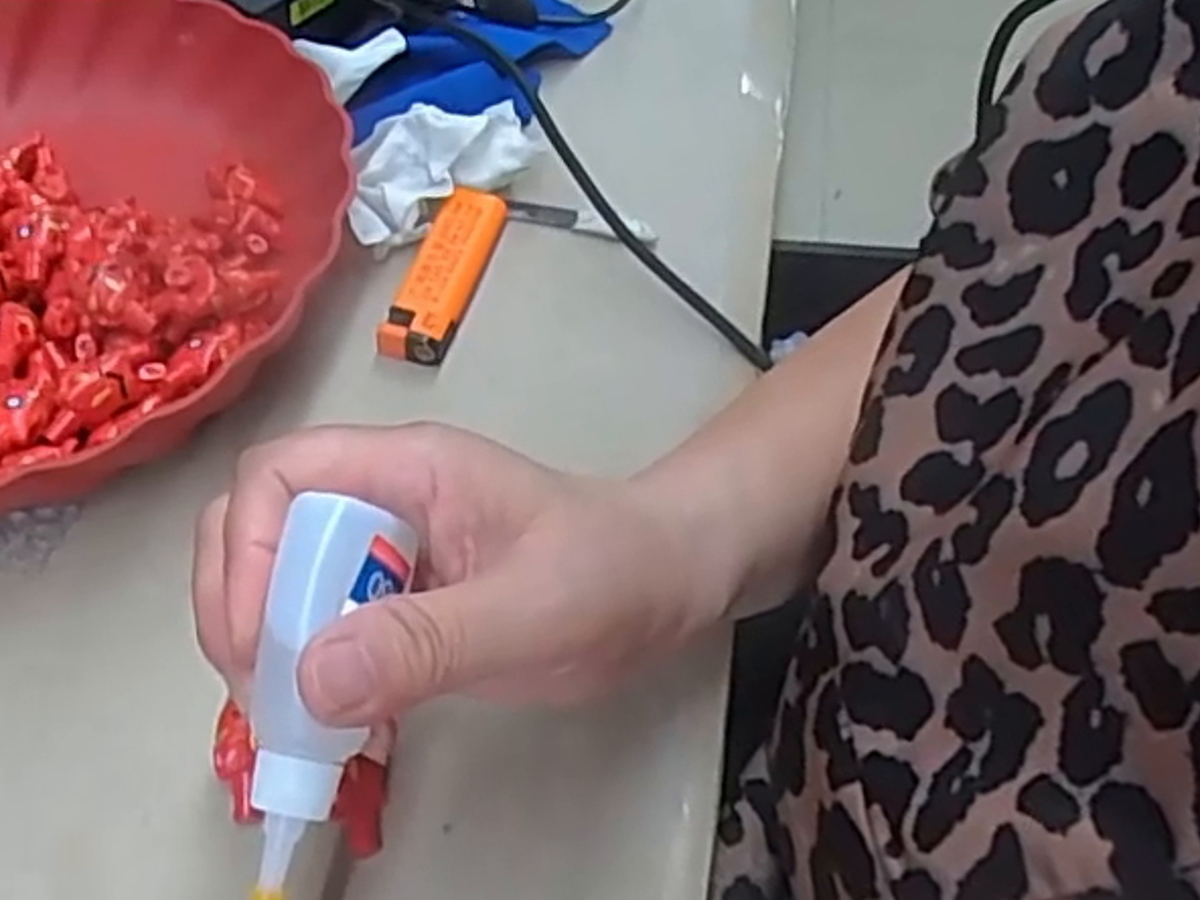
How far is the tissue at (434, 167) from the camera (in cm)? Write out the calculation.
Opposite edges: (352, 234), (529, 129)
Actual size ≈ 7.9 cm
Size in pixels = √((529 − 352)² + (234 − 129)²) = 206 px
Focal length ≈ 1150 px
Depth = focal length × actual size / size in pixels = 1150 × 7.9 / 206 = 44.1 cm
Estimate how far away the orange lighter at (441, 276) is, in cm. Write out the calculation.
Opposite edges: (484, 190), (402, 361)
Actual size ≈ 6.9 cm
Size in pixels = √((484 − 402)² + (361 − 190)²) = 190 px
Depth = focal length × actual size / size in pixels = 1150 × 6.9 / 190 = 41.8 cm
